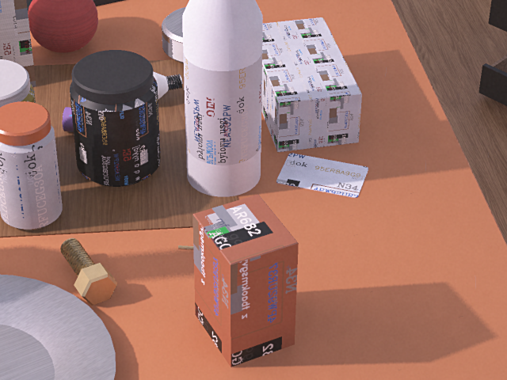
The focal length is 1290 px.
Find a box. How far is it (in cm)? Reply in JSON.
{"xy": [307, 87], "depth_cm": 134.6}
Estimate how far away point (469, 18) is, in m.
3.146
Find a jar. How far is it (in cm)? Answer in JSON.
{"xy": [28, 167], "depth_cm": 120.2}
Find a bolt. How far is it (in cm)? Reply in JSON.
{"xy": [88, 273], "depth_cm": 116.1}
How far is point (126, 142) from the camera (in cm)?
127.1
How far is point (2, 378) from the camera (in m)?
1.094
